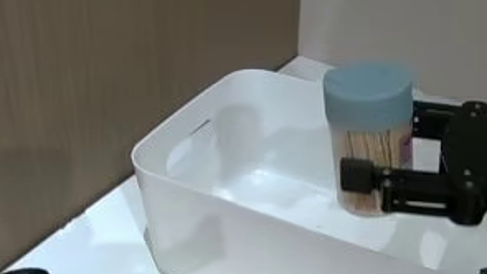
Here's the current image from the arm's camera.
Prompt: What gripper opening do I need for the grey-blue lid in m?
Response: 0.047 m

